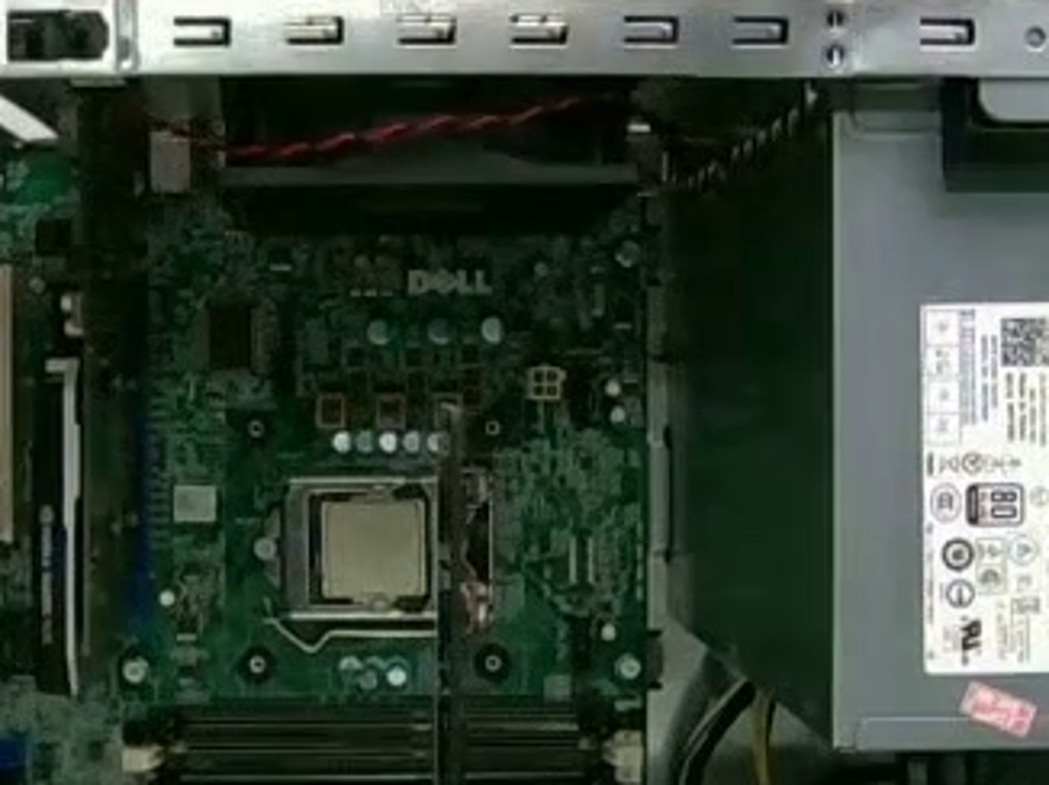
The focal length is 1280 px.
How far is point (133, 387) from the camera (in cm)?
38.1
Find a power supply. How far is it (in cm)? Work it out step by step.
Location: (960, 439)
Endpoints: (941, 111), (949, 748)
Apparent size = √((949 − 941)² + (748 − 111)²) = 637 px
True size ≈ 13.3 cm
Distance = focal length × true size / apparent size = 1280 × 13.3 / 637 = 26.7 cm
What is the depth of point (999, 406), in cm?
26.6
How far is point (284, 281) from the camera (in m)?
0.407
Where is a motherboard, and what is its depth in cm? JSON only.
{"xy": [287, 342], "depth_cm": 40.5}
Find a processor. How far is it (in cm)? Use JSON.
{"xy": [365, 548], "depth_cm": 40.1}
